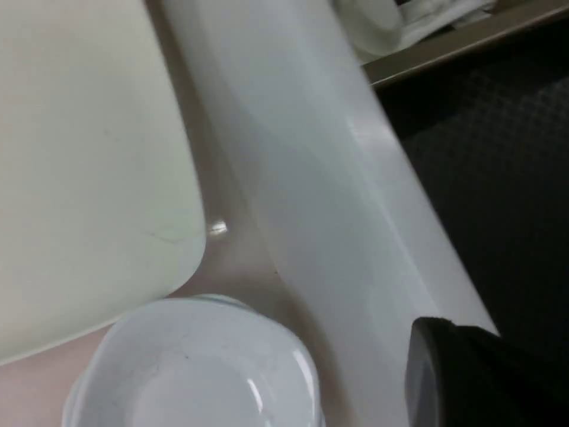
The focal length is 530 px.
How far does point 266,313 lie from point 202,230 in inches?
2.54

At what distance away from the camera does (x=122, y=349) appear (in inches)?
11.10

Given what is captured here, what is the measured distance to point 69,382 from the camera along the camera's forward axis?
29.9 cm

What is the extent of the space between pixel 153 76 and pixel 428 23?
189 mm

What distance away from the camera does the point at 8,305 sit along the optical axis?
0.988ft

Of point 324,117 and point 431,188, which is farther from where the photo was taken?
point 431,188

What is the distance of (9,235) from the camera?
1.018 ft

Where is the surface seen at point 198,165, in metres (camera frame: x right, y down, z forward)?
(-0.056, -0.031, 0.344)

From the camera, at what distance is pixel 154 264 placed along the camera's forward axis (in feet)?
1.05

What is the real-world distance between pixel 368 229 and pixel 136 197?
167 millimetres

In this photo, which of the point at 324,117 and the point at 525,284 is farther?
the point at 525,284

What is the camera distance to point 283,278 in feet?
1.10

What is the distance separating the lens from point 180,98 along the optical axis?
0.35 metres

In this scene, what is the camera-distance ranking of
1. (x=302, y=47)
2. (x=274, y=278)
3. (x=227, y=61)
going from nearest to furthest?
(x=302, y=47)
(x=227, y=61)
(x=274, y=278)

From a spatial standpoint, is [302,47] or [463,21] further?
[463,21]

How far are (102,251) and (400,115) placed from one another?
222mm

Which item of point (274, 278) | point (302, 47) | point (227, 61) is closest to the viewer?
point (302, 47)

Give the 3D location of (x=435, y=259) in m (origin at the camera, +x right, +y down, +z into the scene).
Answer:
(0.057, 0.017, 0.206)

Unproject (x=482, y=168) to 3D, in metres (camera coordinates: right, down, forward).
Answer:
(0.137, -0.031, 0.385)

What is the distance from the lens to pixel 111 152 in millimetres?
332

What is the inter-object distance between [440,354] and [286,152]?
17.1 cm

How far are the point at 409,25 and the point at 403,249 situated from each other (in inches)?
8.79

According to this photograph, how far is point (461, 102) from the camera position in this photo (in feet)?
1.30
